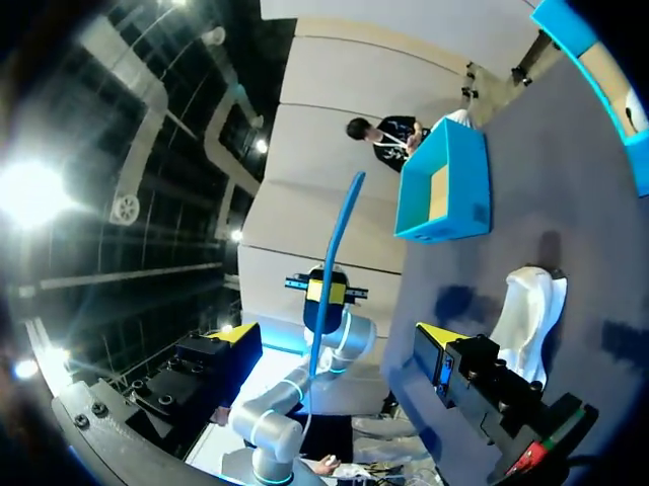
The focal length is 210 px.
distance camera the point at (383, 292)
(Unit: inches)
72.1 in.

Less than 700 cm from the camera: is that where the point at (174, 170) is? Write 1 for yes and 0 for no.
1

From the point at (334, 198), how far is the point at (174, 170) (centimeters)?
354.7 cm.

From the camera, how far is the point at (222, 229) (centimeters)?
537.9 cm.

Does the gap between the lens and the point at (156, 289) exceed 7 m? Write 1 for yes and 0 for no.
0

